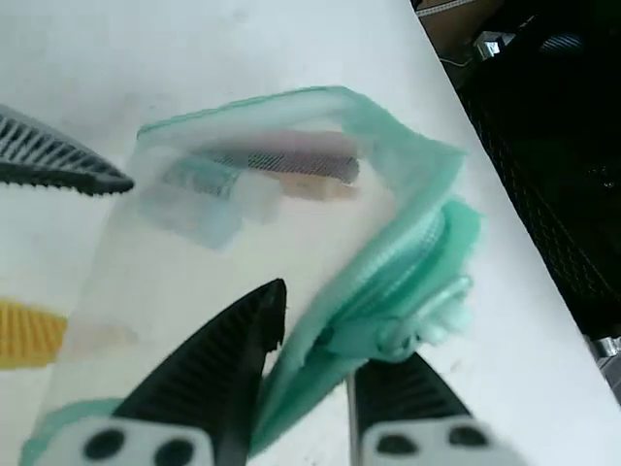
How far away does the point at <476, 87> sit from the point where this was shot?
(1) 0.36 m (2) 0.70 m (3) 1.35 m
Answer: (2) 0.70 m
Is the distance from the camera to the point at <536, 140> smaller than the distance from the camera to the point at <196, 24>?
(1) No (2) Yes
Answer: (1) No
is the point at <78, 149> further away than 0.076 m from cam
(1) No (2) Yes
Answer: (2) Yes
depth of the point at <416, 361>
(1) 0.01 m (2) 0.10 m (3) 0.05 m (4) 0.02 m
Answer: (2) 0.10 m
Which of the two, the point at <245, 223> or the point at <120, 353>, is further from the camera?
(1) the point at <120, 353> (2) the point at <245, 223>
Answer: (2) the point at <245, 223>
